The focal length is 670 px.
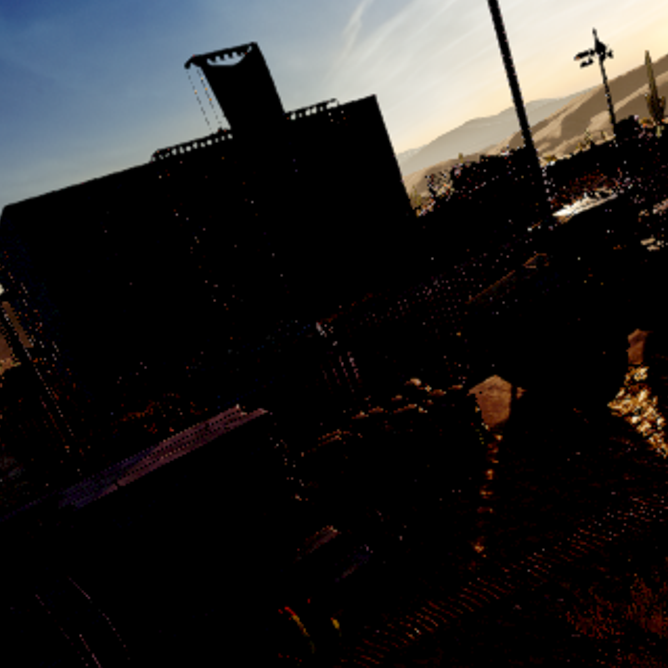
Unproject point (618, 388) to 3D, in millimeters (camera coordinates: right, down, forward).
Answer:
(6600, 1305, 14903)

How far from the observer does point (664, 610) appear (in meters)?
8.04

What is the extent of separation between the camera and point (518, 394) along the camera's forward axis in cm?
1782

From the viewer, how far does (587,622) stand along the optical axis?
8.48 meters

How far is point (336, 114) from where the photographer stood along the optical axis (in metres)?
46.2

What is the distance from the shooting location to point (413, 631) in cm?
967

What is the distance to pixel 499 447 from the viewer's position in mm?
15055

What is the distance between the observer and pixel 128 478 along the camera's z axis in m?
12.7

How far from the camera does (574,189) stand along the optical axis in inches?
2474

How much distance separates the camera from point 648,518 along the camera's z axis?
33.8 feet
